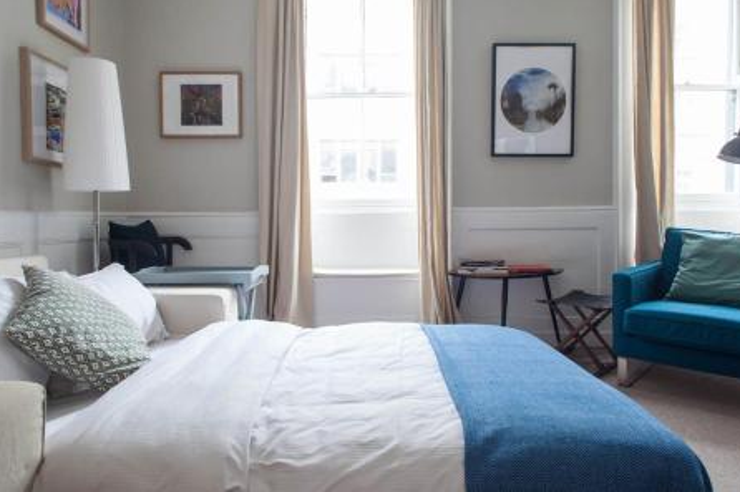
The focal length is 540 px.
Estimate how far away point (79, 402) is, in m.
1.520
